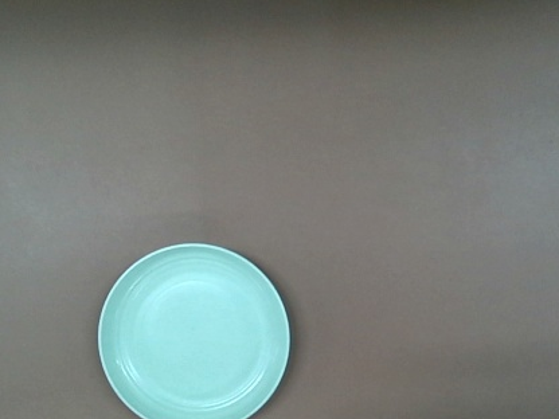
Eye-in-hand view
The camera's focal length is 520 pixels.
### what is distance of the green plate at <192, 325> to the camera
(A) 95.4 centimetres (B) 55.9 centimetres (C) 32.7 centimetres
(B) 55.9 centimetres

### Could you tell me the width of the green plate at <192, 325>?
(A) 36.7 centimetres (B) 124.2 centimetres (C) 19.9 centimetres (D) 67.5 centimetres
(C) 19.9 centimetres

